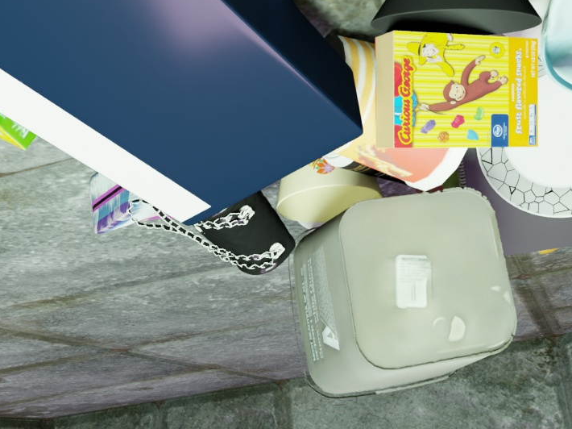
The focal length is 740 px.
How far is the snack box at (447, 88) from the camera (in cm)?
59.5
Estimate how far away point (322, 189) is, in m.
0.792
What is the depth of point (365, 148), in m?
0.593
